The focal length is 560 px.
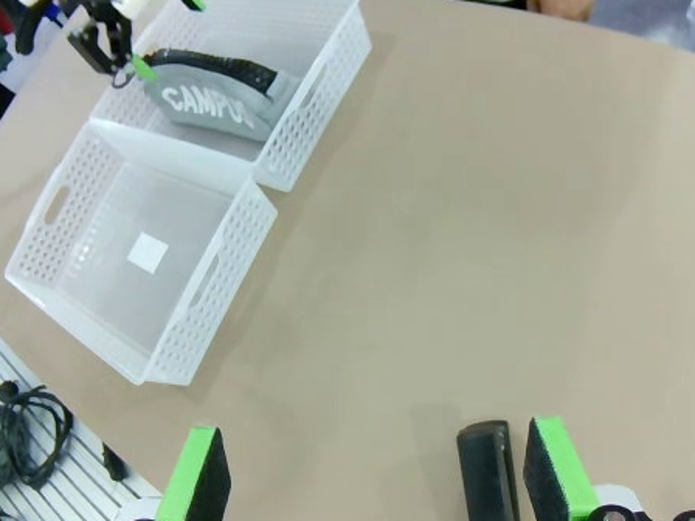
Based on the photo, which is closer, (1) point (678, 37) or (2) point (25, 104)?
(2) point (25, 104)

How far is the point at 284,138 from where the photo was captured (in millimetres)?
515

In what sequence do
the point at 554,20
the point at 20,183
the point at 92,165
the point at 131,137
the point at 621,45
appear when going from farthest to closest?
the point at 20,183 > the point at 92,165 > the point at 131,137 > the point at 554,20 > the point at 621,45

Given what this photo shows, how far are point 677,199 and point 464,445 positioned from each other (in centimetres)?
26.6

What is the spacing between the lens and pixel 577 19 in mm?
661

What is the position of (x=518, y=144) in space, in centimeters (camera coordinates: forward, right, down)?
(48.3, 15.2, -10.4)

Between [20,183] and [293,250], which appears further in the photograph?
[20,183]

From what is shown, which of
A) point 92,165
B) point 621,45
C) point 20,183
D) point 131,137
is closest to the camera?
point 621,45

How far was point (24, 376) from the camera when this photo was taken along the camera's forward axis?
815mm

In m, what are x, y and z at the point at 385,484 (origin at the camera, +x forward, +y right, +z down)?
(0.420, 0.029, 0.176)

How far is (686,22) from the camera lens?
1.42 meters

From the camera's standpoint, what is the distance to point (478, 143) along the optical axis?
0.50 meters

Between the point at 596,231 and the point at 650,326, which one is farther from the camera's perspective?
the point at 596,231

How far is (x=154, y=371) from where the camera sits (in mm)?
463

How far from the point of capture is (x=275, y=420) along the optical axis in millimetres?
476

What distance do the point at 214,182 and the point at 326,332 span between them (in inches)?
8.04

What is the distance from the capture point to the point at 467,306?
449 millimetres

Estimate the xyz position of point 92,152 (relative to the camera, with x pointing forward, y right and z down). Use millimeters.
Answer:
(636, -312, -133)

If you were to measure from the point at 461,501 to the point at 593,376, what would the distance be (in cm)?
13.8

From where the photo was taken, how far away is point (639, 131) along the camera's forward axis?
0.44 m

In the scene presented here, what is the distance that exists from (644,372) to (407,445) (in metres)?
0.19

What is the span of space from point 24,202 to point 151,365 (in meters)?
0.47

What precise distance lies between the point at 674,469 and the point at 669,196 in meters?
0.22
